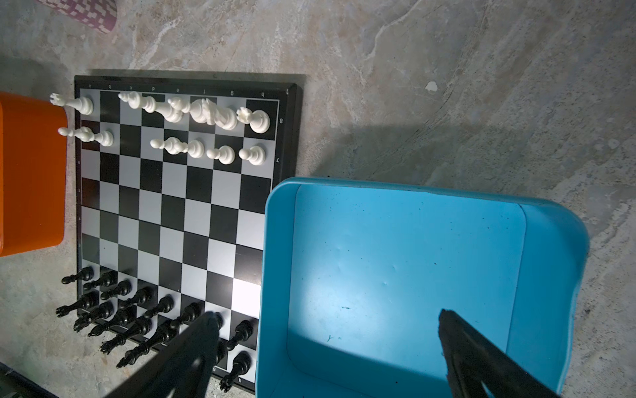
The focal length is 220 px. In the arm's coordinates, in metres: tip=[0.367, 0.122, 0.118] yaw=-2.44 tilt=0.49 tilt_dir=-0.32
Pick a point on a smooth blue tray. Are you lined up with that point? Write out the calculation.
Smooth blue tray: at (378, 254)
Going straight down, the gripper lands at: (357, 250)
Offset right in the image ≈ 0.018 m
Offset up in the image ≈ -0.002 m
Image right, in the arm's axes = (cos(yaw), sin(yaw)) = (cos(-2.44), sin(-2.44)) = (-0.764, -0.645)
Image up, in the arm's axes = (-sin(yaw), cos(yaw)) = (0.645, -0.764)
Move = offset right * image right + offset up * image up = 0.018 * (-0.764, -0.645) + (-0.002) * (0.645, -0.764) = (-0.015, -0.010) m
New position = tip + move = (0.367, 0.122) + (-0.015, -0.010) = (0.352, 0.112) m
Length of the move = sqrt((-0.015)^2 + (-0.010)^2) = 0.018 m
Lined up (within 0.02 m)? 0.018 < 0.02, so yes
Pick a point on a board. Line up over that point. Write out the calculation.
Board: at (171, 213)
Going straight down, the gripper lands at: (357, 250)
Offset right in the image ≈ -0.194 m
Offset up in the image ≈ 0.026 m
Image right, in the arm's axes = (cos(yaw), sin(yaw)) = (cos(-2.44), sin(-2.44)) = (-0.764, -0.645)
Image up, in the arm's axes = (-sin(yaw), cos(yaw)) = (0.645, -0.764)
Move = offset right * image right + offset up * image up = -0.194 * (-0.764, -0.645) + 0.026 * (0.645, -0.764) = (0.165, 0.105) m
New position = tip + move = (0.367, 0.122) + (0.165, 0.105) = (0.532, 0.227) m
Length of the move = sqrt(0.165^2 + 0.105^2) = 0.196 m
Already lined up (within 0.02 m)? 0.196 >= 0.02, so no
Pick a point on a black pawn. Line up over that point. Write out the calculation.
Black pawn: at (84, 274)
Going straight down, the gripper lands at: (357, 250)
Offset right in the image ≈ -0.326 m
Offset up in the image ≈ -0.047 m
Image right, in the arm's axes = (cos(yaw), sin(yaw)) = (cos(-2.44), sin(-2.44)) = (-0.764, -0.645)
Image up, in the arm's axes = (-sin(yaw), cos(yaw)) = (0.645, -0.764)
Move = offset right * image right + offset up * image up = -0.326 * (-0.764, -0.645) + (-0.047) * (0.645, -0.764) = (0.219, 0.246) m
New position = tip + move = (0.367, 0.122) + (0.219, 0.246) = (0.586, 0.368) m
Length of the move = sqrt(0.219^2 + 0.246^2) = 0.329 m
Already lined up (within 0.02 m)? 0.329 >= 0.02, so no
